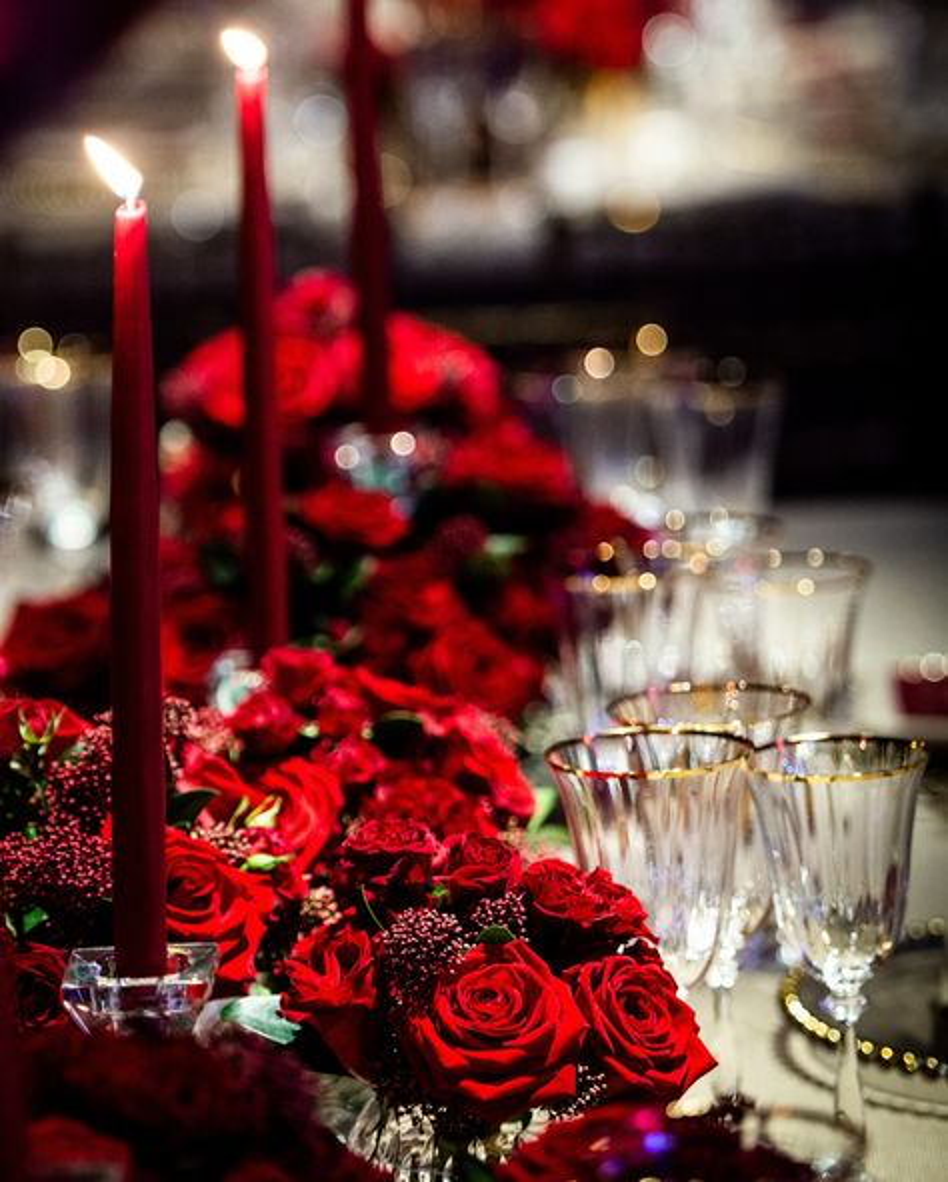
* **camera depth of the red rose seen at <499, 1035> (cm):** 101.8
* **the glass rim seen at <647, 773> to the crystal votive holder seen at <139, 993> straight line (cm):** 23.9
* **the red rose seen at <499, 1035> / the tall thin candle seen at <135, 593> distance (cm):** 20.5
